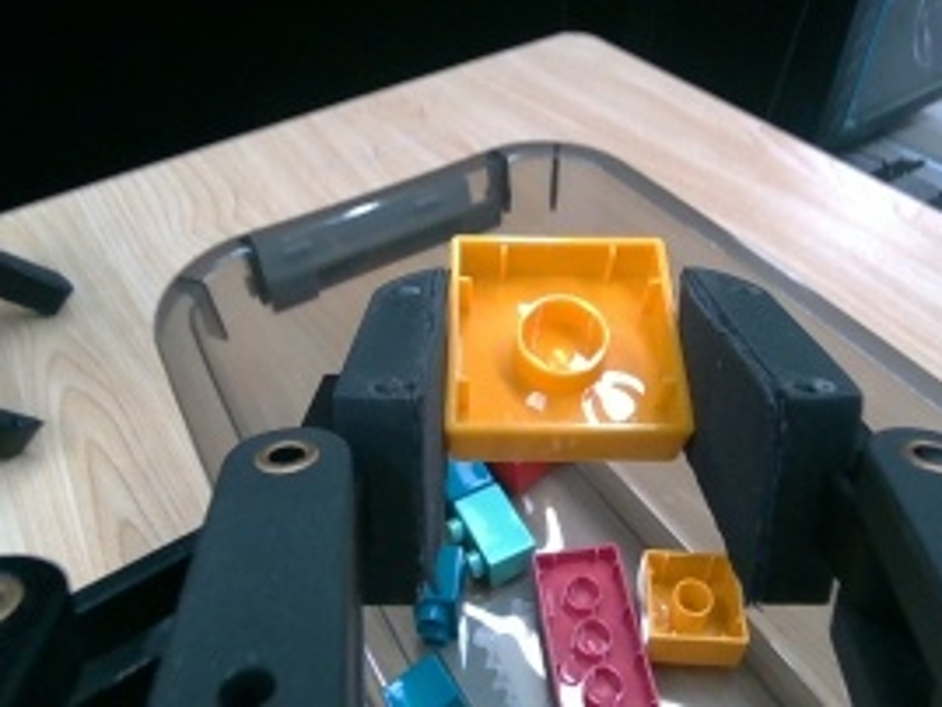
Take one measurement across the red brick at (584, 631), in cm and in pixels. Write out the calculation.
Physical size ~ 3.1 cm
Opposite edges: (545, 638), (635, 623)
Apparent size = sqrt((635 - 545)**2 + (638 - 623)**2) = 91 px
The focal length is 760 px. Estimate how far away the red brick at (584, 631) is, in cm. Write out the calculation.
Distance from the camera = focal length * physical size / apparent size = 760 * 3.1 / 91 = 25.9 cm
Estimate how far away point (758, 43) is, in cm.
137.3
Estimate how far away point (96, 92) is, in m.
1.006
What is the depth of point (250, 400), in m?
0.251
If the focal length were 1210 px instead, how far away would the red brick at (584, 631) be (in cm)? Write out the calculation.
Distance from the camera = focal length * physical size / apparent size = 1210 * 3.1 / 91 = 41.2 cm
